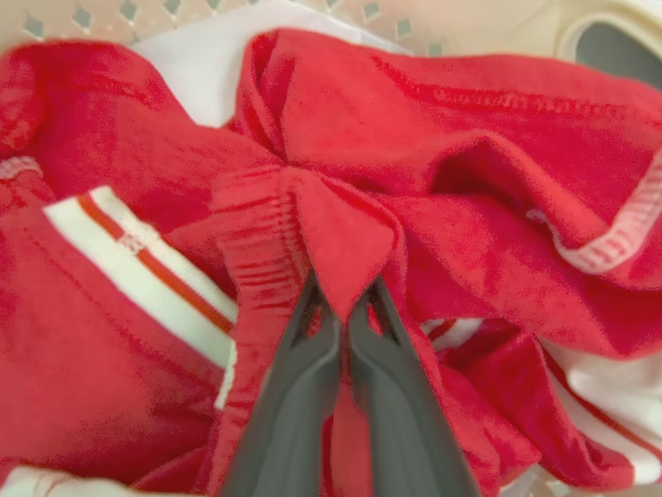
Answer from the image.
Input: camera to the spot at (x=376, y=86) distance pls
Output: ~12.9 centimeters
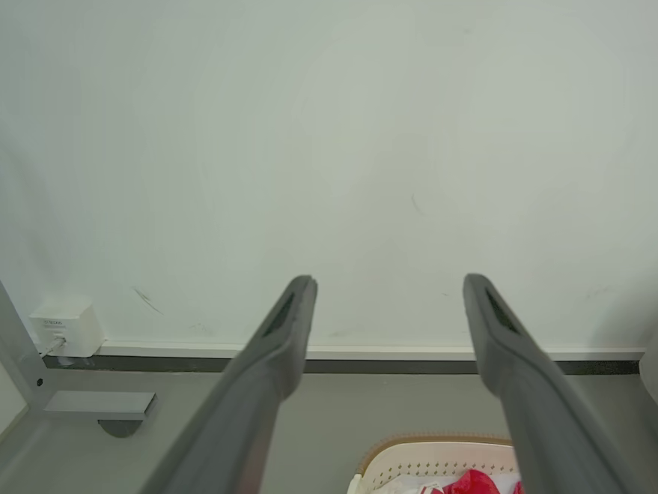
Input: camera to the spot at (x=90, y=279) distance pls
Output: ~70.4 centimeters
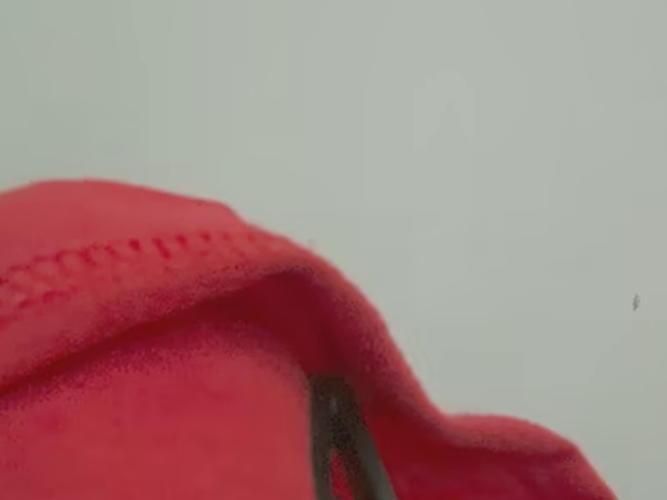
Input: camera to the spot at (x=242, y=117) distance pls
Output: ~55.5 centimeters
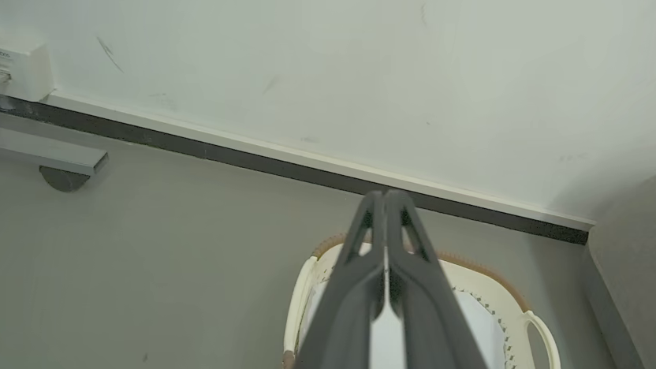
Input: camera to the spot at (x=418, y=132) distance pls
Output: ~69.5 centimeters
